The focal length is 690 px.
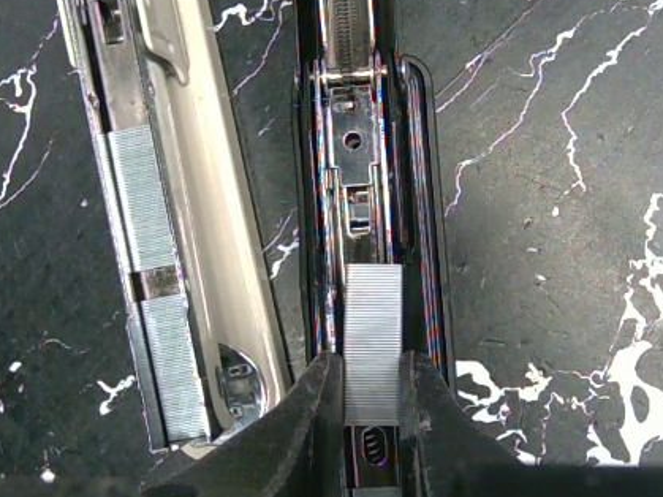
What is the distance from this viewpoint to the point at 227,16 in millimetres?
193

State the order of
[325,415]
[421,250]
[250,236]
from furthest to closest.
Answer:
[250,236] → [421,250] → [325,415]

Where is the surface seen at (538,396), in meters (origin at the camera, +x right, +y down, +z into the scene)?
(0.056, 0.040, 0.179)

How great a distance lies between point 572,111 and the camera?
0.575ft

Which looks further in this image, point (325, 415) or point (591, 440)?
point (591, 440)

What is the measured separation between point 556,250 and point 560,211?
1.0 centimetres

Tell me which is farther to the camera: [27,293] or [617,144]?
[27,293]

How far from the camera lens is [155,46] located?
17.2 cm

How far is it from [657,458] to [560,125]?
0.093 m

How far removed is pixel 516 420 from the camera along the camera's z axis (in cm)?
18.0

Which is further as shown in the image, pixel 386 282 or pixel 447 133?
pixel 447 133

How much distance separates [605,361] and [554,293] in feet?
0.075

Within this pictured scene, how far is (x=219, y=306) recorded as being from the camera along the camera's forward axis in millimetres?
184

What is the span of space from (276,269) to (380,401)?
60 mm

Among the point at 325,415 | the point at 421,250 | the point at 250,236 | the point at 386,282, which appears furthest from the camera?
the point at 250,236

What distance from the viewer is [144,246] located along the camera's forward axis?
0.556 feet

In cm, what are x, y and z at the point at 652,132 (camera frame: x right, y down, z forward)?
(8.3, -3.0, 17.1)

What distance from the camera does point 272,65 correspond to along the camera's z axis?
7.53 inches

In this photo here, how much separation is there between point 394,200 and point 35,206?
109mm

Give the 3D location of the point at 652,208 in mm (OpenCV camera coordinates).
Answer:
(84, -11, 171)

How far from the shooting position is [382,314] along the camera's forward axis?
0.482ft

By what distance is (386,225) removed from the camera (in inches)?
6.27
